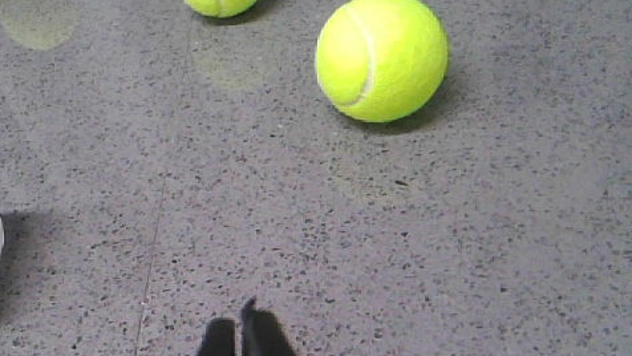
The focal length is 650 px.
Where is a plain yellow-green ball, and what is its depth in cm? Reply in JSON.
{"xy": [381, 53], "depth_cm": 31.7}
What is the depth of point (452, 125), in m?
0.348
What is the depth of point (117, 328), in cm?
29.0
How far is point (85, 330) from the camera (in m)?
0.292
